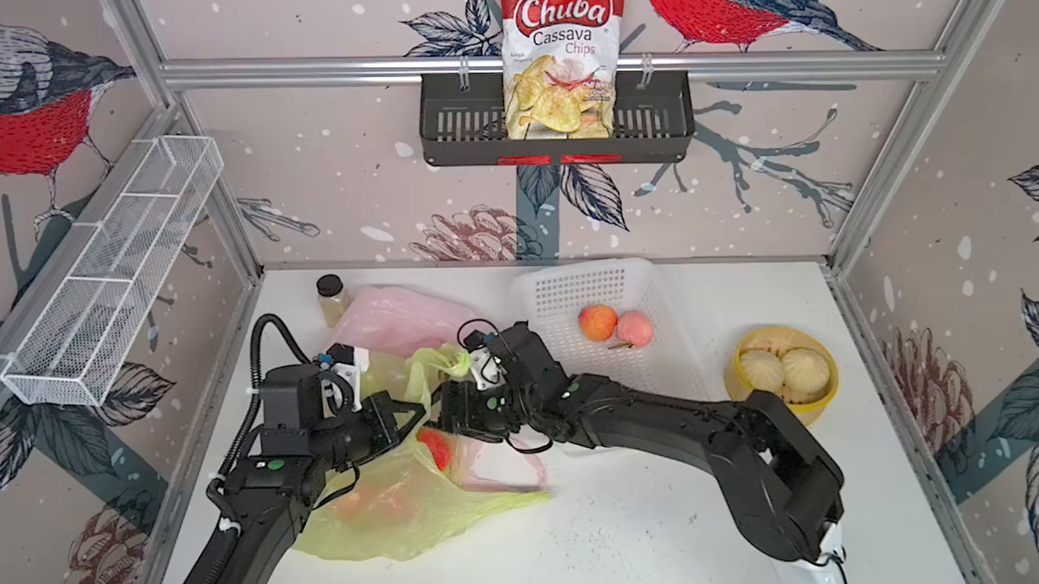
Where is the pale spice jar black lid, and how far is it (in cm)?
(330, 286), 106.8 cm
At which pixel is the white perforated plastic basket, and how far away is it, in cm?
(551, 295), 110.3 cm
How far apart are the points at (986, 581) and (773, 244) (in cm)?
66.0
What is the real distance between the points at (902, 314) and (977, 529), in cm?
37.3
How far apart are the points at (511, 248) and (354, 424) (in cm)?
62.2
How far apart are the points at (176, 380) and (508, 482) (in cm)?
57.4
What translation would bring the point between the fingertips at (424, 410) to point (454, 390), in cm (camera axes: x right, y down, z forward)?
4.2, -2.8, -0.8
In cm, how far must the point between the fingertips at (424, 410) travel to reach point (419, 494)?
10.8
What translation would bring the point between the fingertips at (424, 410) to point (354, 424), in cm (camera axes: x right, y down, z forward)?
-6.7, 0.0, -10.2
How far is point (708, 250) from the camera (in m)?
1.270
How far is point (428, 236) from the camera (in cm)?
123.6
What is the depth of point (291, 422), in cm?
64.1
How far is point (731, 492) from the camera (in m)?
0.540
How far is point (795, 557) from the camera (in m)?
0.529
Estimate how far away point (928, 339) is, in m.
1.020
